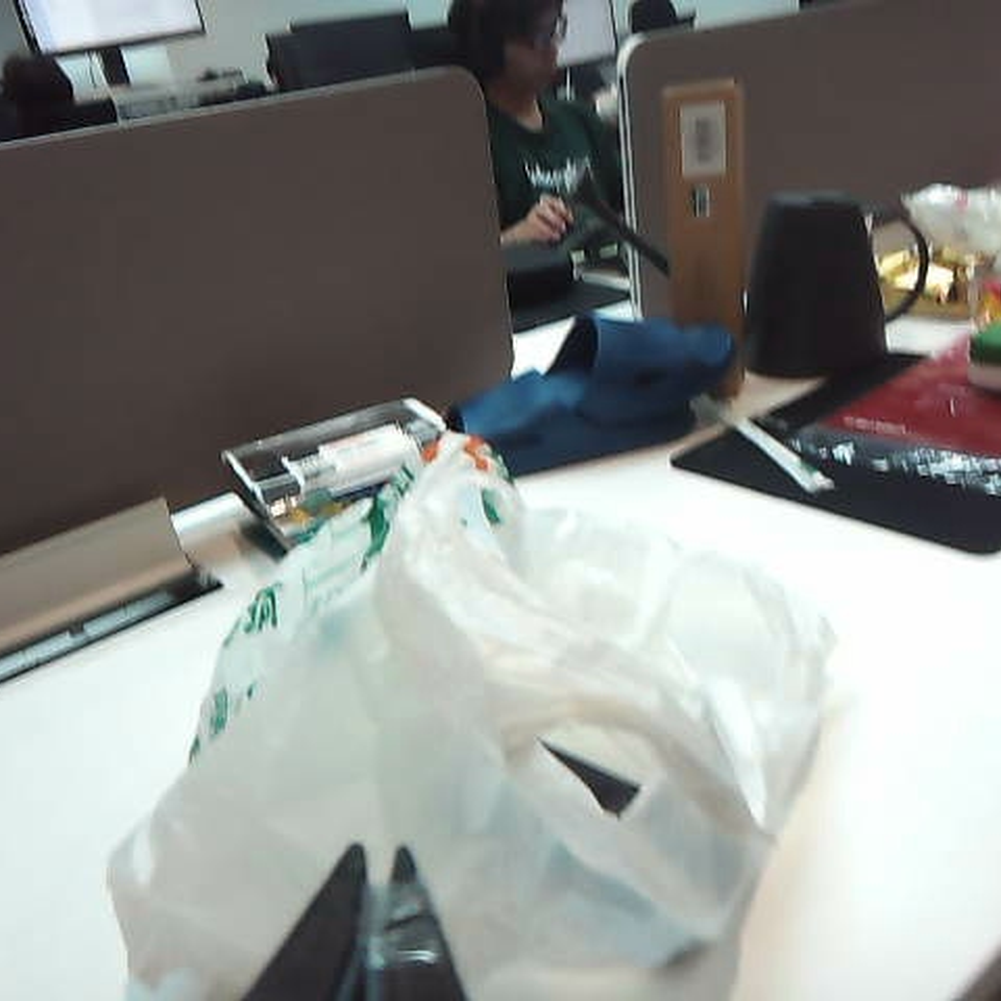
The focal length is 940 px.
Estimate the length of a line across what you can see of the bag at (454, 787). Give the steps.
Physical span ≈ 23.5 cm
Opposite edges: (215, 680), (730, 912)
Span in the image = sqrt((730 - 215)^2 + (912 - 680)^2) = 565 px
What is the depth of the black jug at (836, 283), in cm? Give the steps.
Physical span ≈ 17.6 cm
Opposite edges: (824, 374), (849, 197)
Span in the image = sqrt((849 - 824)^2 + (374 - 197)^2) = 179 px
Depth = focal length * physical span / span in the image = 940 * 17.6 / 179 = 92.4 cm
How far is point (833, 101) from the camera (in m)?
1.177
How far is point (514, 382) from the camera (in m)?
0.904
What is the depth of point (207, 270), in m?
0.812
